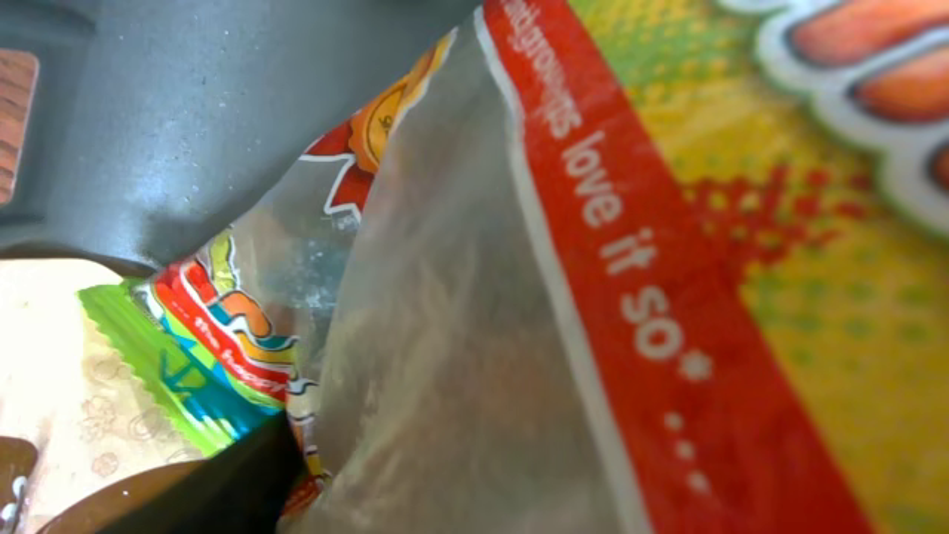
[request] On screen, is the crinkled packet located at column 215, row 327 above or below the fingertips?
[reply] Above
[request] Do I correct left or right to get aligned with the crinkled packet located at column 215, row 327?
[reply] Left
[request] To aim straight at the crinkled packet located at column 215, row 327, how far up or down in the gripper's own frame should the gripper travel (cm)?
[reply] Up by 2.1 centimeters
